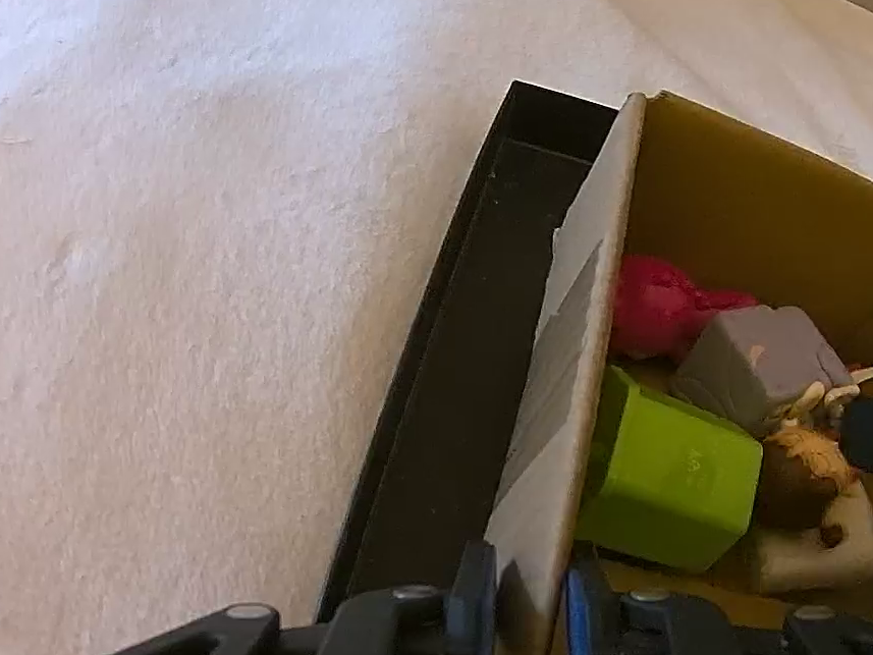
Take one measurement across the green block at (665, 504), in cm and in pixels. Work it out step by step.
Physical size ≈ 4.6 cm
Endpoints: (654, 561), (685, 403)
Apparent size = √((685 − 654)² + (561 − 403)²) = 161 px
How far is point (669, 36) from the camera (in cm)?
46.2
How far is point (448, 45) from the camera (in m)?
0.388
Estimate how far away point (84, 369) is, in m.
0.224
